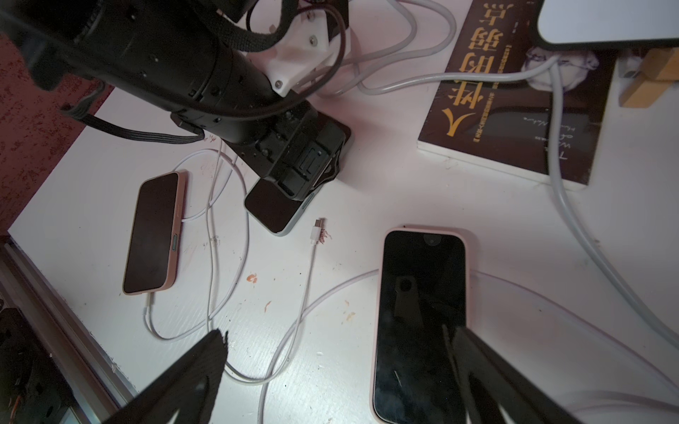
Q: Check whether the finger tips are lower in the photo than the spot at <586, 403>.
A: no
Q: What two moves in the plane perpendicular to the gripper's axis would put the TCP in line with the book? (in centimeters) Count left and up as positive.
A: (-15.0, 5.2)
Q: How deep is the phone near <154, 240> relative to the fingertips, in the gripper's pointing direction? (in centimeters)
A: 19.2
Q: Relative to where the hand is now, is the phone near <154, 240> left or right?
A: left
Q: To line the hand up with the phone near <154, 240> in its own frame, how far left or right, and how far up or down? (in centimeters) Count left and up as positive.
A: (23.5, -8.5)
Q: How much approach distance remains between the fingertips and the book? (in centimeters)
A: 18.8
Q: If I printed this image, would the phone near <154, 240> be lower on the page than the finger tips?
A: no
